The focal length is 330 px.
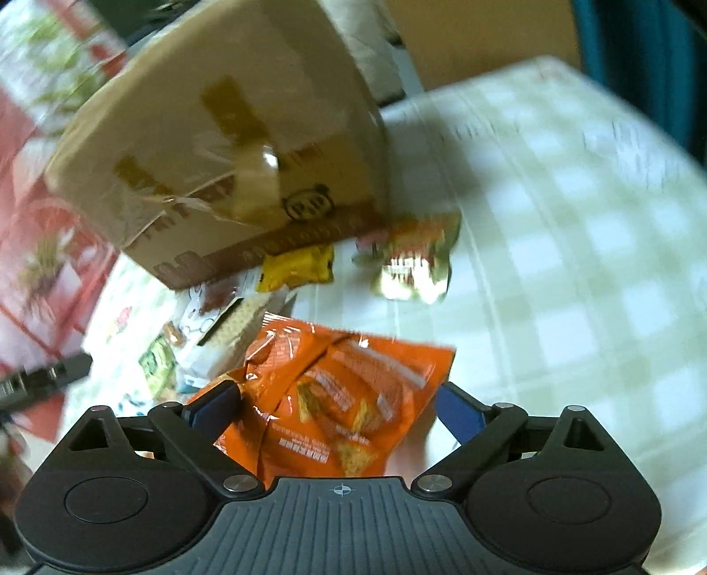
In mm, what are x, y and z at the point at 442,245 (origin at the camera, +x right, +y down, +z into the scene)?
(77, -49, 242)

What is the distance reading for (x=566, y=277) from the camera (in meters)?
0.183

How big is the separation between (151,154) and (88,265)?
2.939 ft

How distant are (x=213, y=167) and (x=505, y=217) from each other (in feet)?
0.760

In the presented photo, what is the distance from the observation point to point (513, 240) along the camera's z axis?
214 mm

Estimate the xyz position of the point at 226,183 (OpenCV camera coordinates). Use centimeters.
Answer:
(-9.5, -10.2, 24.3)

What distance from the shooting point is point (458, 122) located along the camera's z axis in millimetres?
316

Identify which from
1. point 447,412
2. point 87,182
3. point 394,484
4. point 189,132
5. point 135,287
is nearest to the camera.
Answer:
point 394,484

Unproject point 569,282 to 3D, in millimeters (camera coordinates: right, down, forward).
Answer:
(150, -17, 180)

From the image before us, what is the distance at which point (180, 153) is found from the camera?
214mm

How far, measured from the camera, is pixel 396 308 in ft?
0.768

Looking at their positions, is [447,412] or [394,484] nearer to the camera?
[394,484]

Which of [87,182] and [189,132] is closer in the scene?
[189,132]

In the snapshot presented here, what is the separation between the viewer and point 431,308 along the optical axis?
0.724 ft

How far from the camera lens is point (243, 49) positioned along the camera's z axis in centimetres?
14.9

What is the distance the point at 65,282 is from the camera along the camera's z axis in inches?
29.72

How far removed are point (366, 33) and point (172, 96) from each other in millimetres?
617

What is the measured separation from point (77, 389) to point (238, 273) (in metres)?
0.402

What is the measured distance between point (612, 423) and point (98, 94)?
411 mm

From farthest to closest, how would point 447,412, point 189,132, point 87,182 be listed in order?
point 87,182 → point 189,132 → point 447,412

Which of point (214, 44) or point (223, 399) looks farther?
point (214, 44)

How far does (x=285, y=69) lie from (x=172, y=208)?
0.169 metres

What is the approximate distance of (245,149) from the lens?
0.215 m
